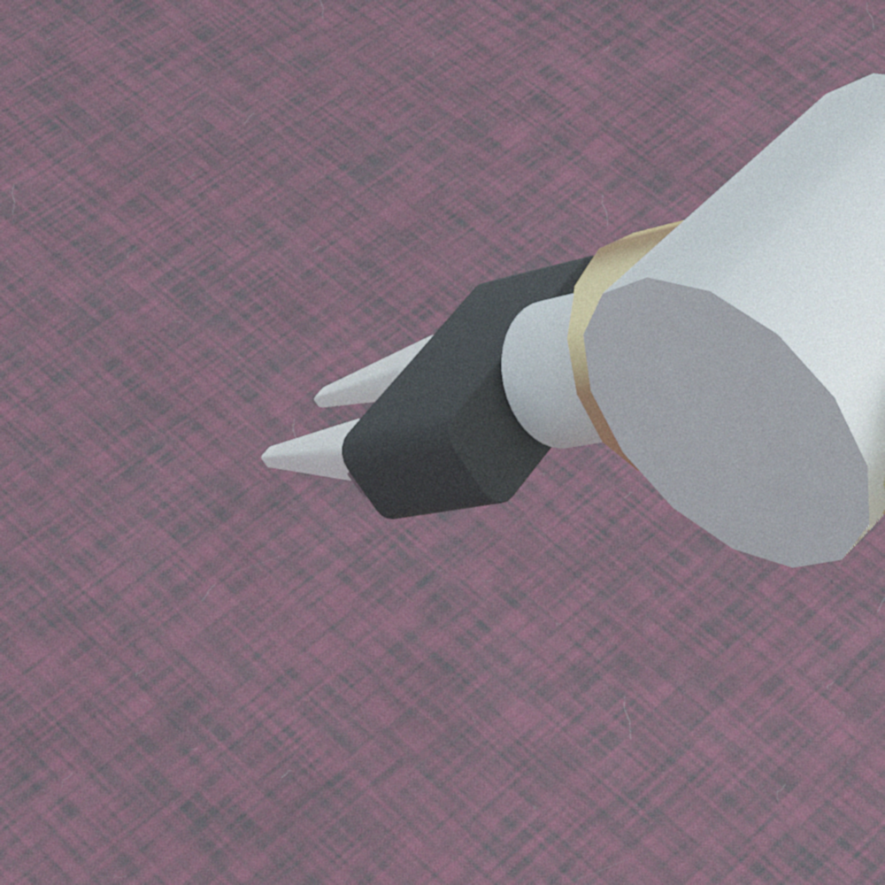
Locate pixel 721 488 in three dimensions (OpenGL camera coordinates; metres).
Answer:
(0.079, -0.013, -0.673)

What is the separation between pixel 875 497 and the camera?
631 millimetres

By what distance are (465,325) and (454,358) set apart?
24mm

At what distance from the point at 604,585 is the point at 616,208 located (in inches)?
10.93

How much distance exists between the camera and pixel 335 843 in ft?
3.824

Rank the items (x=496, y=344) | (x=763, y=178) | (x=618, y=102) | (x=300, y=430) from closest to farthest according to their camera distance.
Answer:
(x=763, y=178)
(x=496, y=344)
(x=300, y=430)
(x=618, y=102)

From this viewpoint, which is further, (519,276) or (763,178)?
(519,276)

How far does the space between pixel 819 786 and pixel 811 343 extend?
0.616 m

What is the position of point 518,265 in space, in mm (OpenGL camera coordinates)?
(45, 105, -1404)

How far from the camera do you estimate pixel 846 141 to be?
0.660 meters

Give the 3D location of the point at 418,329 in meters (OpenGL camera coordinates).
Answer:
(-0.014, 0.065, -1.372)

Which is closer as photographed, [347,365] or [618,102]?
[347,365]

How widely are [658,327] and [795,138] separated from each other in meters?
0.075

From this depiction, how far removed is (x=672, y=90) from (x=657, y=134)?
0.134 feet

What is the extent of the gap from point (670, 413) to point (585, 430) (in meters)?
0.072

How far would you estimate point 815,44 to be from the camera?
1.527 m

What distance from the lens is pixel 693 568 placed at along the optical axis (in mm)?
1271

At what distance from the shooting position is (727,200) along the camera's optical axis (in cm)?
65.8

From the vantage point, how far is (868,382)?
619mm

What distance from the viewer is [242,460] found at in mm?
1311

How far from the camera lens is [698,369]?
645 millimetres

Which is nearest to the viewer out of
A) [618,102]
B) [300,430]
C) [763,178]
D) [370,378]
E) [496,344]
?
[763,178]

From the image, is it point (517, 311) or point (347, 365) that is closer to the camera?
point (517, 311)
